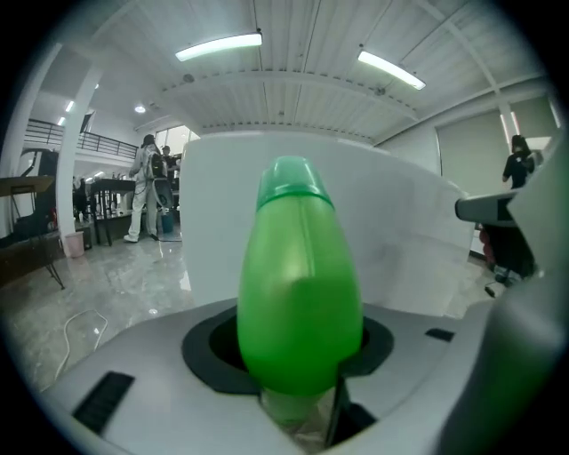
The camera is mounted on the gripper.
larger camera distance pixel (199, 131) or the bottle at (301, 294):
pixel (199, 131)
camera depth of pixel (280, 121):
3.24 m
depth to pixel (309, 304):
0.07 m
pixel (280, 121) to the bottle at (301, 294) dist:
4.45 m
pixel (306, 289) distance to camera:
0.07 m
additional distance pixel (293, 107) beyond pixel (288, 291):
2.56 m
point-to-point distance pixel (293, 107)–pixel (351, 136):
2.05 m
